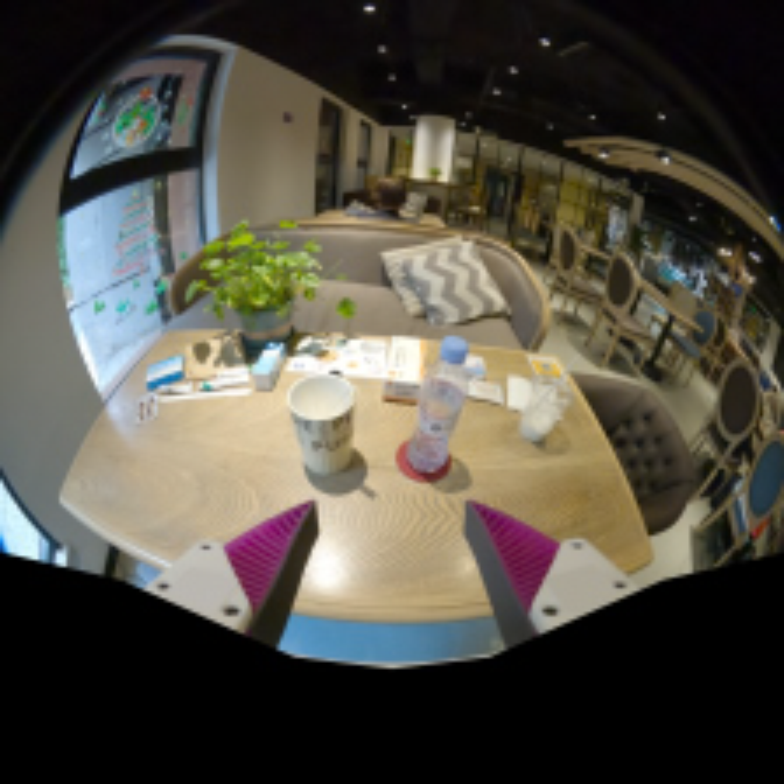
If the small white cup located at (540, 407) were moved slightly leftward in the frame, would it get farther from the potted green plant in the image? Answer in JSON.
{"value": "no"}
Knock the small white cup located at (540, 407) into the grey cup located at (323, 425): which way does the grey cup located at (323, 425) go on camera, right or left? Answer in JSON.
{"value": "left"}
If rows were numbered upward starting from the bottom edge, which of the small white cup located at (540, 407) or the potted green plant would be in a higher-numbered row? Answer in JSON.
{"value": "the potted green plant"}
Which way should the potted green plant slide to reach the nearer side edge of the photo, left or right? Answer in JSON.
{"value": "left"}
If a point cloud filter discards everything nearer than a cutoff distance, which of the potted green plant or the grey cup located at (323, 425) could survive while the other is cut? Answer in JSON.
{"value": "the potted green plant"}
